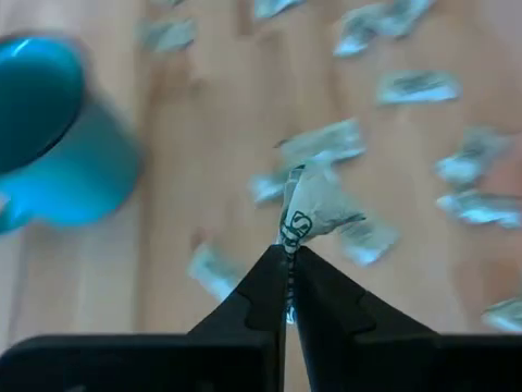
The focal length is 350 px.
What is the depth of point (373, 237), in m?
0.241
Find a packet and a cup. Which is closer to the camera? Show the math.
Packet: at (475, 207), depth ≈ 23.2 cm
Cup: at (19, 134), depth ≈ 25.8 cm
Compare the depths: 23.2 < 25.8
Closer: packet
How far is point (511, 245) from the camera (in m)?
0.230
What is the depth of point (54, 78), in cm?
23.9
